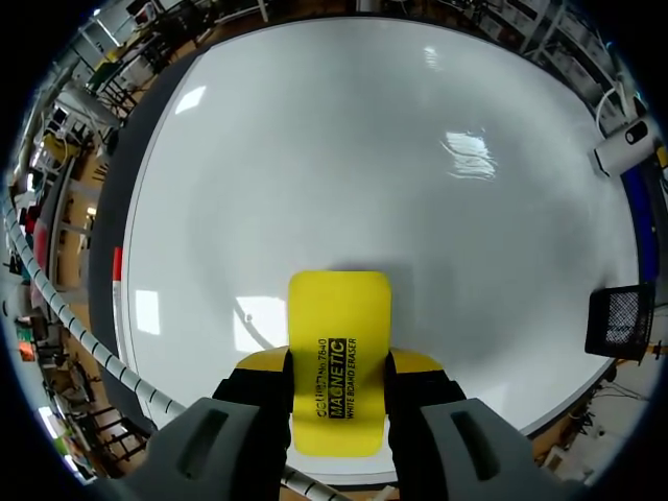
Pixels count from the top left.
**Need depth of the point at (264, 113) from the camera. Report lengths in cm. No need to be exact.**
The camera is 16 centimeters from the point at (264, 113).

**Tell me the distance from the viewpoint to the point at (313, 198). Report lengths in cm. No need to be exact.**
About 15 centimeters.

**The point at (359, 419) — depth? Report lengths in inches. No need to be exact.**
It's roughly 3 inches from the lens.

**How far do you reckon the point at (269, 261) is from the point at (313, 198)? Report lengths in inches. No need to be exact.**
Roughly 2 inches in a straight line.

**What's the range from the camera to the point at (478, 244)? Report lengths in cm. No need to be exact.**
About 13 centimeters from the camera.

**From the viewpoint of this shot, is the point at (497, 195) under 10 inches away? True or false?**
true

